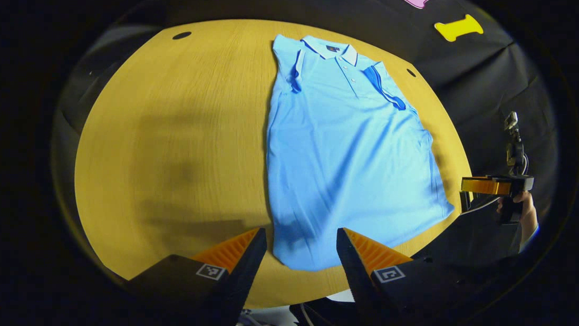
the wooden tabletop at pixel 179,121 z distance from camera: 18.1 cm
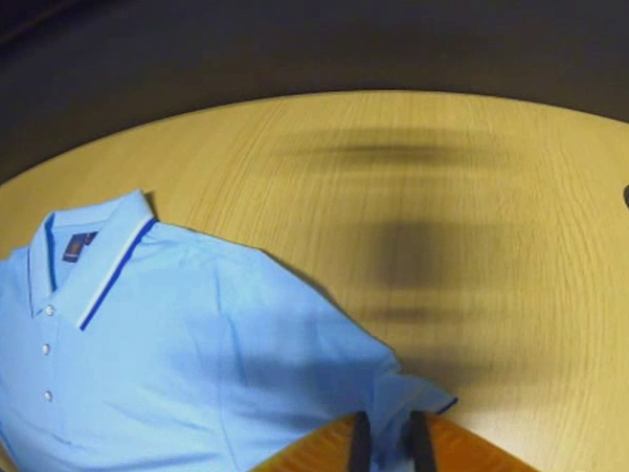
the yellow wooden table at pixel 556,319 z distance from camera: 13.1 cm
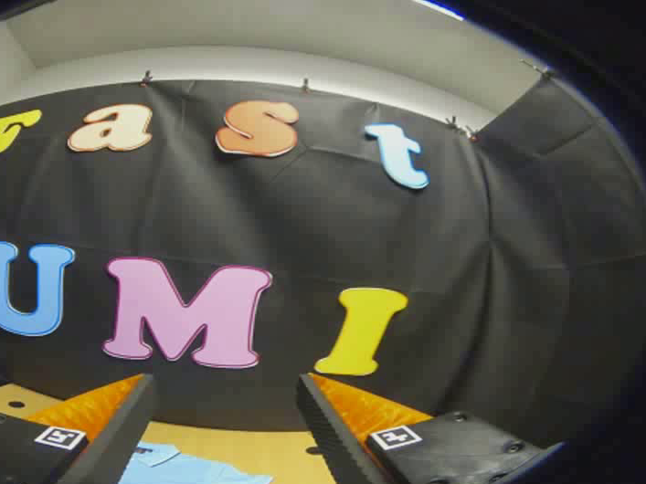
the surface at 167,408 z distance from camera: 57.3 cm
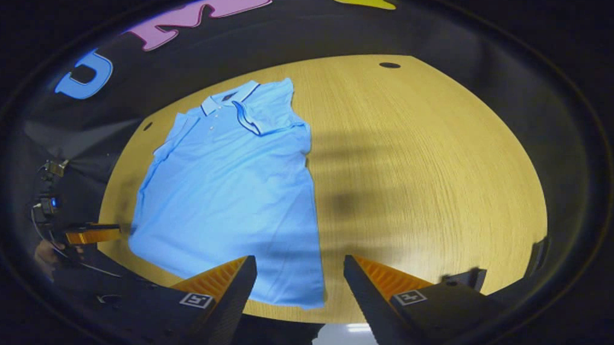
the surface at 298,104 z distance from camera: 37.2 cm
